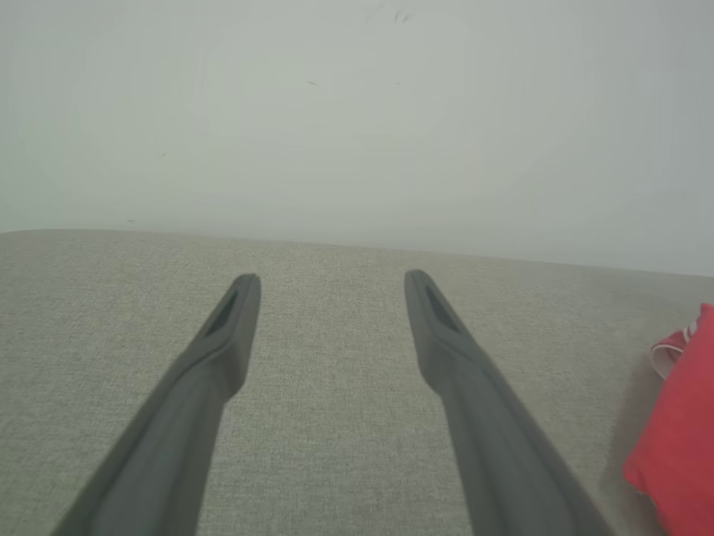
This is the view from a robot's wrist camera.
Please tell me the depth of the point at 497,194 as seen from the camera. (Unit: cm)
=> The camera is 58.1 centimeters from the point at 497,194.
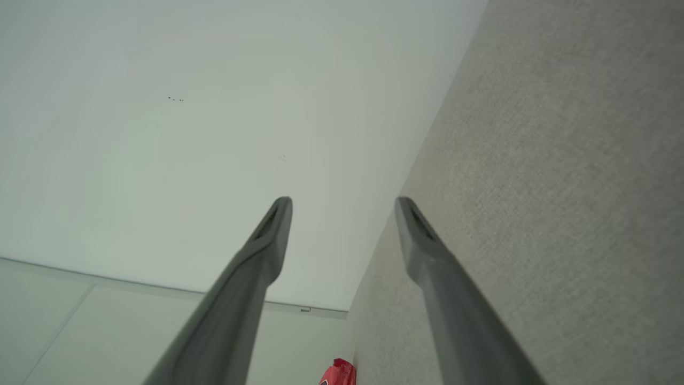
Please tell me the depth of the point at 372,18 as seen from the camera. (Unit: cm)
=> The camera is 46.7 centimeters from the point at 372,18.
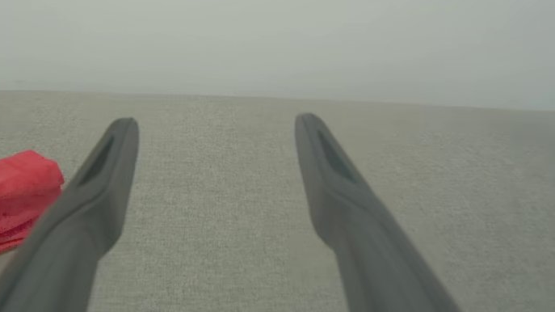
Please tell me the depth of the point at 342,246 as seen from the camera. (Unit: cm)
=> The camera is 7.9 centimeters from the point at 342,246.
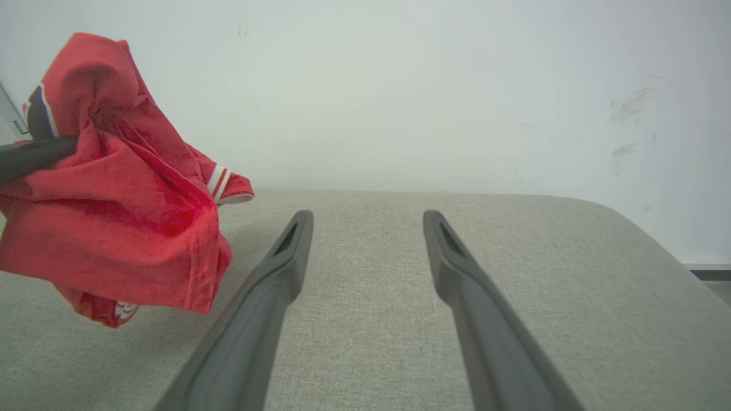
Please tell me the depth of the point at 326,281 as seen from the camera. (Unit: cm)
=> The camera is 29.1 centimeters from the point at 326,281.
